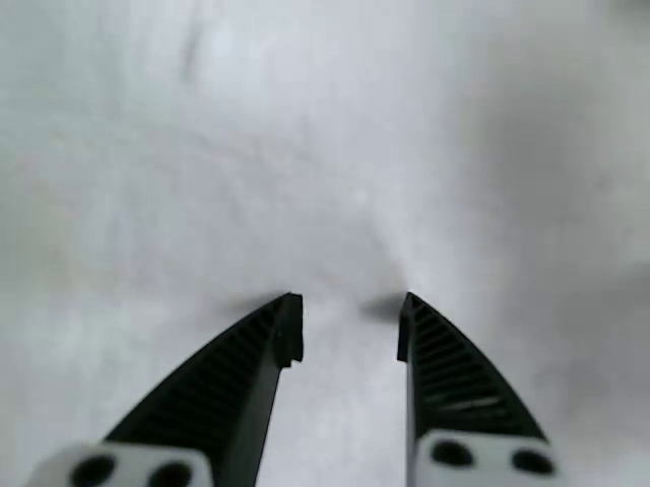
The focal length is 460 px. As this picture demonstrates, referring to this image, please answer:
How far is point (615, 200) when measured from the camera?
0.127 meters

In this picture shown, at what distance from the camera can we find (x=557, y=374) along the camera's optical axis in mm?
138

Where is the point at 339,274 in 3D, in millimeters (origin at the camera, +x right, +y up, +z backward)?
(4, -9, -131)

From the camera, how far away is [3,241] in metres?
0.128

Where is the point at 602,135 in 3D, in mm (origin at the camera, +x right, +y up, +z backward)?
(74, 29, -123)

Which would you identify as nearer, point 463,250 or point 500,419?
point 500,419

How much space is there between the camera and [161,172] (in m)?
0.124

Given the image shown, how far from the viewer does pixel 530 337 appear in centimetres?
13.6

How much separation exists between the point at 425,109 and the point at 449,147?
0.040ft

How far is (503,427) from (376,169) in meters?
0.071

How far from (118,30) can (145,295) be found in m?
0.071

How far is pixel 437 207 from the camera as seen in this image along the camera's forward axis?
0.417 ft

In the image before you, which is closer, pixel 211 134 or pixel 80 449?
pixel 80 449

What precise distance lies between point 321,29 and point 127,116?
0.181 ft

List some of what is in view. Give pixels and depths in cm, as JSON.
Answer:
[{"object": "bare white table", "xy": [203, 152], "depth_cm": 12.3}]

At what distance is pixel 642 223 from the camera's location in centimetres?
12.8

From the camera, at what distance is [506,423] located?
8.0 centimetres
